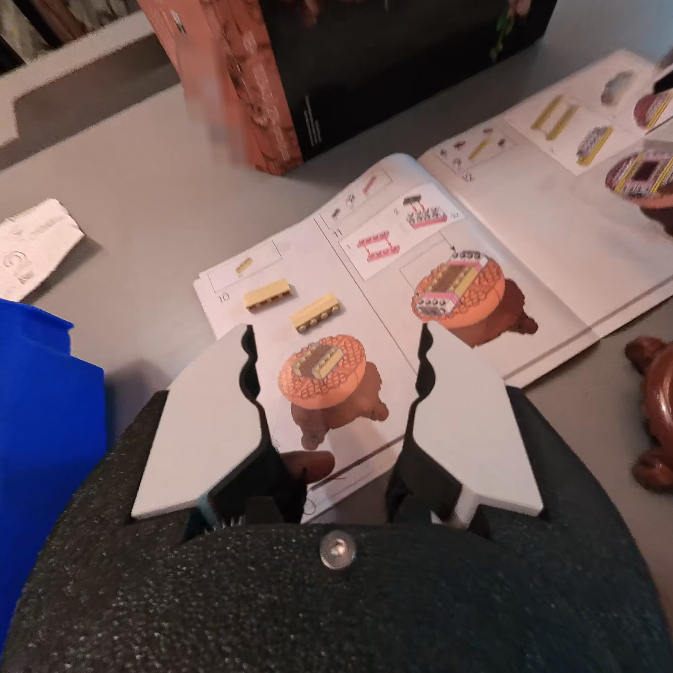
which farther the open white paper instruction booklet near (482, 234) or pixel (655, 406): The open white paper instruction booklet near (482, 234)
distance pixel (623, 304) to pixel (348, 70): 23.2 centimetres
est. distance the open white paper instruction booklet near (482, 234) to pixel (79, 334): 29.3 centimetres
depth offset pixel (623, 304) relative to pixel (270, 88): -2.9 centimetres
